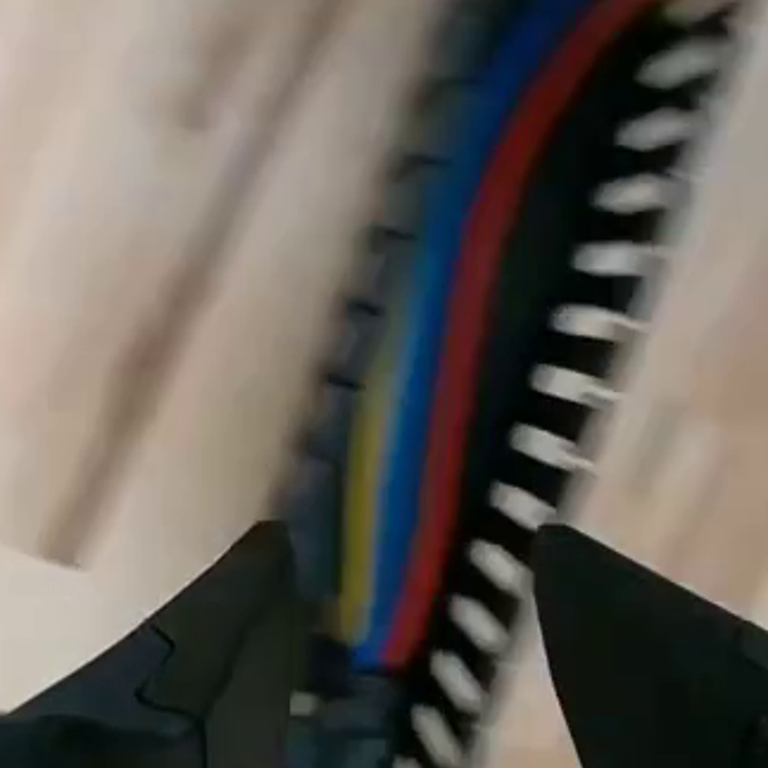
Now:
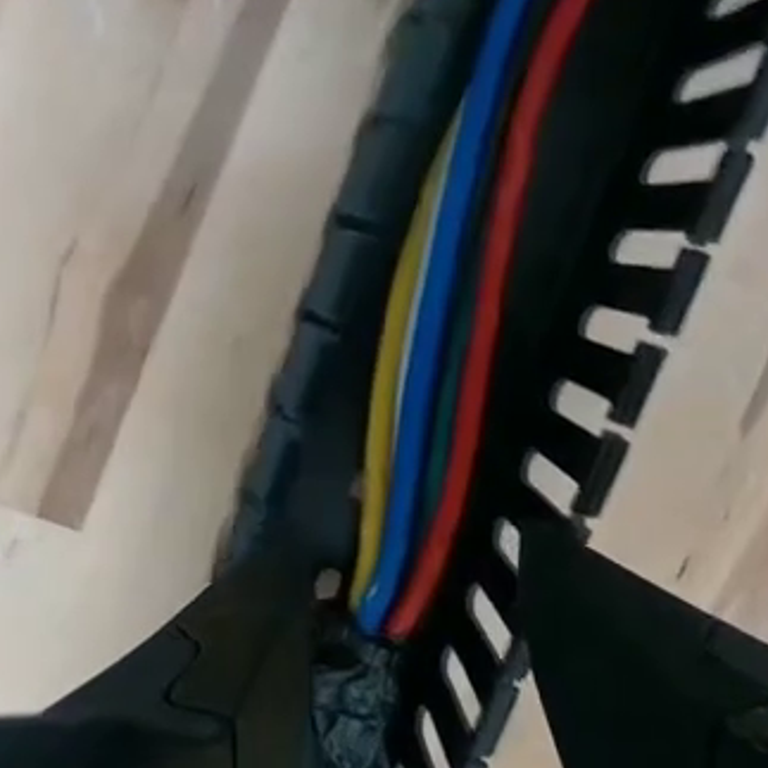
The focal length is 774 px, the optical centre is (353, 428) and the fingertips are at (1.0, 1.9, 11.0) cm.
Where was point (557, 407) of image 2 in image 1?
[494, 504]
